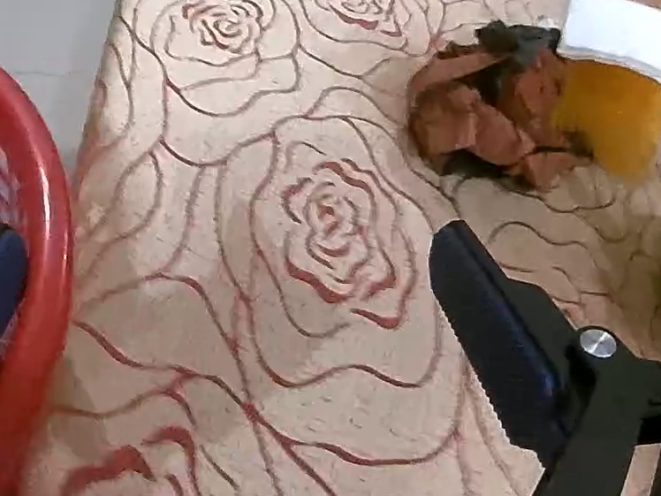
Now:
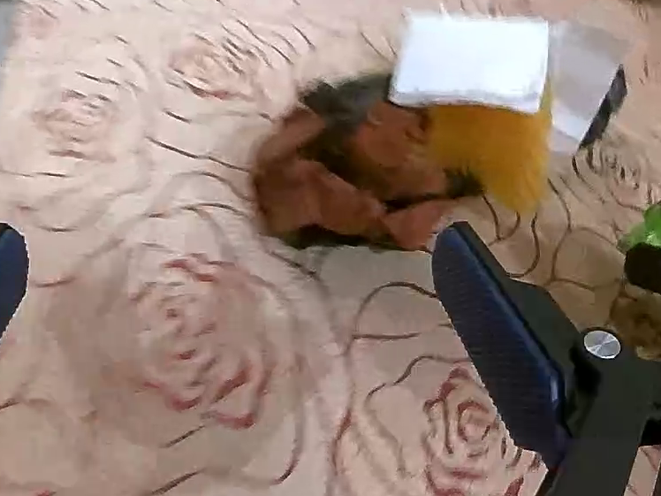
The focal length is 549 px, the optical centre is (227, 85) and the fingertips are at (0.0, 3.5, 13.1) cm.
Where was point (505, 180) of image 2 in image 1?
[621, 150]
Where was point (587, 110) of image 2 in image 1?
out of view
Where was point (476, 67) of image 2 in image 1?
[630, 39]
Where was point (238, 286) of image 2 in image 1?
[386, 196]
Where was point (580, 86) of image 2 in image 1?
out of view
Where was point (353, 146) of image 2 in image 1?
[514, 85]
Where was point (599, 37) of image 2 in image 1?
out of view
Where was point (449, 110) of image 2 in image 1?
[596, 73]
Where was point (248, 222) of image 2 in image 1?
[394, 141]
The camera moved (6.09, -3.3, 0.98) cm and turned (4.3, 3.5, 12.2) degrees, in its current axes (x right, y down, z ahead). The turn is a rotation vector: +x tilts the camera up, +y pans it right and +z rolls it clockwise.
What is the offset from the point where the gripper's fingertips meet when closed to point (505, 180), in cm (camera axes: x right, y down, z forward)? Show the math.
Same point in image 1: (621, 150)
Lens distortion: too large to triangulate
Depth: about 21.8 cm
Right of the camera: about 12.3 cm
Down from the camera: about 4.2 cm
From the fingertips = (right, down, depth) - fingertips = (12.3, 4.2, 21.8) - (0.0, 3.5, 13.1) = (12.3, 0.7, 8.7) cm
Between the fingers? no
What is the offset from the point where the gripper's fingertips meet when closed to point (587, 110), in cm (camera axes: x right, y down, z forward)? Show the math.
Same point in image 1: out of view, so can't triangulate
Depth: about 20.6 cm
Right of the camera: about 16.0 cm
Down from the camera: about 1.1 cm
From the fingertips = (right, down, depth) - fingertips = (16.0, 1.1, 20.6) - (0.0, 3.5, 13.1) = (16.0, -2.4, 7.5) cm
Between the fingers? no
